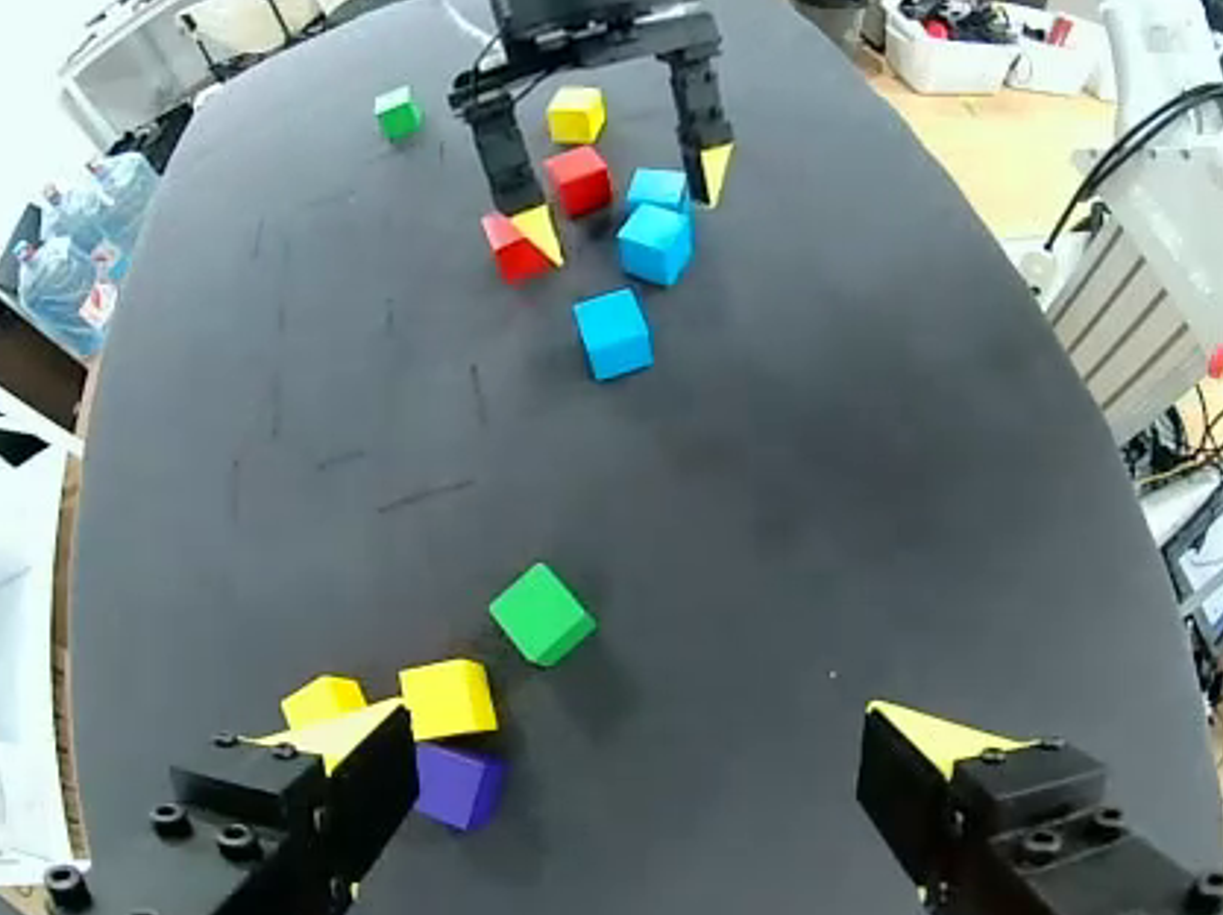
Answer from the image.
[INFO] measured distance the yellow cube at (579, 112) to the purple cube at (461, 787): 40.0 centimetres
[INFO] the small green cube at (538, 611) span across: 3.1 centimetres
